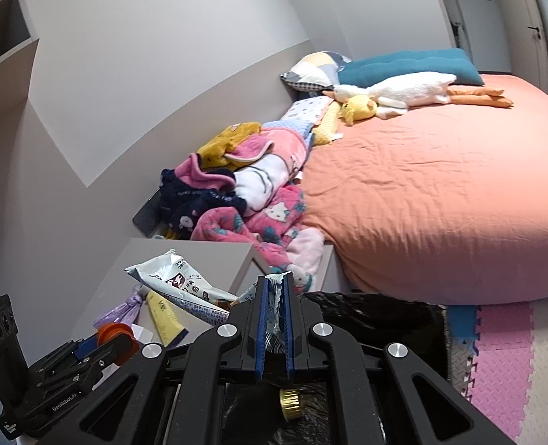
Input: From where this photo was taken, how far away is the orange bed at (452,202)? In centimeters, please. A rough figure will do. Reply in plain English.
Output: The orange bed at (452,202) has a depth from the camera of 60cm.
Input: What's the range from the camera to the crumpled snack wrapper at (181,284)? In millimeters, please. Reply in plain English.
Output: The range from the camera to the crumpled snack wrapper at (181,284) is 156mm.
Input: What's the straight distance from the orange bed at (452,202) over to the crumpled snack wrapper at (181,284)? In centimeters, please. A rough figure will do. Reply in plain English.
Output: The vector from the orange bed at (452,202) to the crumpled snack wrapper at (181,284) has a length of 77cm.
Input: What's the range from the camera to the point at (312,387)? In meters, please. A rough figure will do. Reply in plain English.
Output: The distance between the lens and the point at (312,387) is 0.44m.
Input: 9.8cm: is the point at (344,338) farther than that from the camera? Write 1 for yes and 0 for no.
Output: 0
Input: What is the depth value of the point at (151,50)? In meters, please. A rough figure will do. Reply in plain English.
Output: The point at (151,50) appears at a camera distance of 0.68m.
